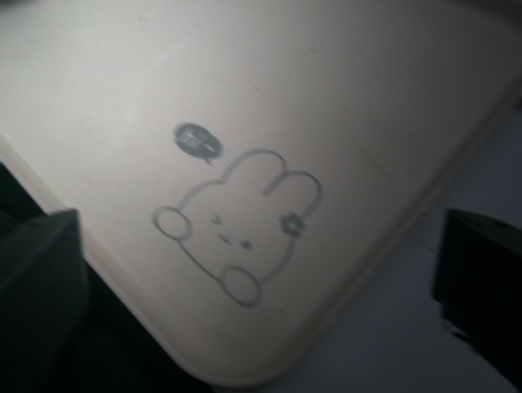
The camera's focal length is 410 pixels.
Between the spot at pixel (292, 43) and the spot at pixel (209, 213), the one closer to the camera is the spot at pixel (209, 213).
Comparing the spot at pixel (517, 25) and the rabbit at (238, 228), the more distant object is the spot at pixel (517, 25).
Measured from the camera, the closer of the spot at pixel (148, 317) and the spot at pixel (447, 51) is the spot at pixel (148, 317).
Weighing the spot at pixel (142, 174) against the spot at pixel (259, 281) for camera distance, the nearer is the spot at pixel (259, 281).
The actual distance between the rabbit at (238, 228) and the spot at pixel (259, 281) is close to 0.029 m.
